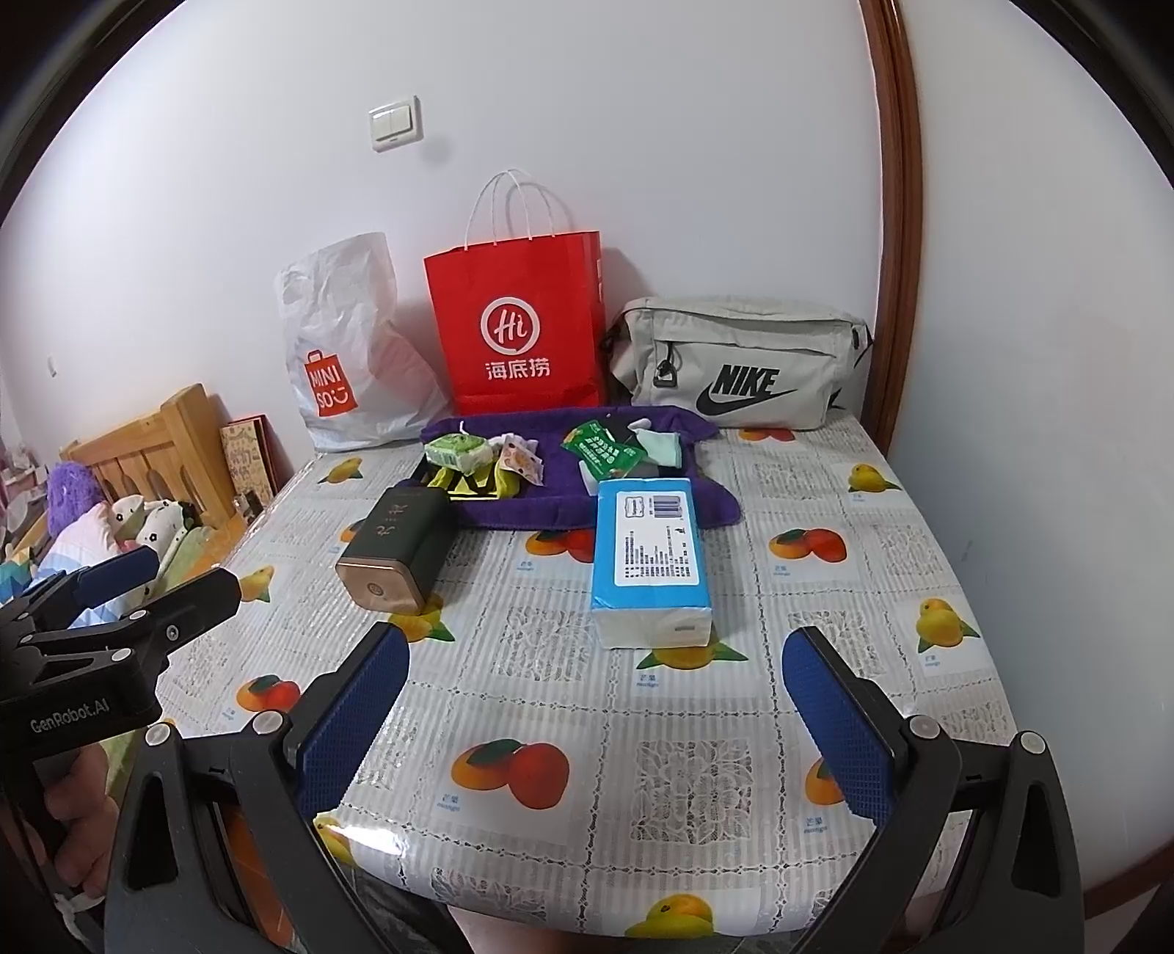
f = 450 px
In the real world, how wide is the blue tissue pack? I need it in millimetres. About 87 mm.
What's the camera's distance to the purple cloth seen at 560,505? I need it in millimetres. Depth: 459 mm.
